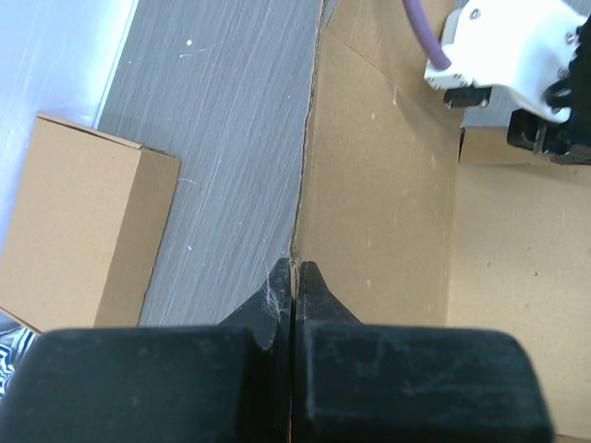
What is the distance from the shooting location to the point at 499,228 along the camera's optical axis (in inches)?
13.01

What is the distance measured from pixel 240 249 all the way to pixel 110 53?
0.337 m

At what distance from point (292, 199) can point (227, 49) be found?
0.205 meters

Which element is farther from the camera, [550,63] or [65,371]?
[550,63]

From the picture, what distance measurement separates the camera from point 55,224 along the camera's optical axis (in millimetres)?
434

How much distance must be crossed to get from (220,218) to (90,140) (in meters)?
0.178

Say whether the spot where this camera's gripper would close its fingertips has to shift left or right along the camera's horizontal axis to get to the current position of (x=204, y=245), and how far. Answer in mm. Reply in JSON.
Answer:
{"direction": "left", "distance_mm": 108}

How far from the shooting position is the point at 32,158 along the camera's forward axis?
451mm

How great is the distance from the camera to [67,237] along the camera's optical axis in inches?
16.84

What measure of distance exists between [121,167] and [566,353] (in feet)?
1.558

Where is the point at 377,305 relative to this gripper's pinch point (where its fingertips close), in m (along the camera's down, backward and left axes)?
(0.033, -0.072, -0.052)

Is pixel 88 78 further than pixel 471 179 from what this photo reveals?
Yes

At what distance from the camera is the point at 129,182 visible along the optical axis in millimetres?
402

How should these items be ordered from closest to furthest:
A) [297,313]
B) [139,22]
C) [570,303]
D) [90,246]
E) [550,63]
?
[297,313]
[550,63]
[570,303]
[90,246]
[139,22]

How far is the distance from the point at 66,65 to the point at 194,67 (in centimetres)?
17.3

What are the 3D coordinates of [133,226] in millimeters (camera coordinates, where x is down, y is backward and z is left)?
(4, -418, 188)

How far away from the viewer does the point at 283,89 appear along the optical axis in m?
0.411

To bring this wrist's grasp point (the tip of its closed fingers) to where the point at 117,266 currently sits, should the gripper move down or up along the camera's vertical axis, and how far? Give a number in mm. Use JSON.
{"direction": "down", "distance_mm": 33}

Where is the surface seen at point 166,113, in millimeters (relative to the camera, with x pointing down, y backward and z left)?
(-142, -464, 166)

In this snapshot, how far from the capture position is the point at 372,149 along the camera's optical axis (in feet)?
0.667

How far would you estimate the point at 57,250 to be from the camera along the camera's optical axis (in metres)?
0.433

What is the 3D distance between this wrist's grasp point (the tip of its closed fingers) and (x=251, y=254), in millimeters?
272

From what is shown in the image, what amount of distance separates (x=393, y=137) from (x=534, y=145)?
8.2cm

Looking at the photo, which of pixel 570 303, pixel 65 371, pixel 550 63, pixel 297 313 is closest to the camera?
pixel 65 371

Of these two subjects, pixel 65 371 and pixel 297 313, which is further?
pixel 297 313

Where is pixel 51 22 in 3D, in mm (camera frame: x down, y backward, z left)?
(-244, -436, 298)

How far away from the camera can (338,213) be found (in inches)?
7.19
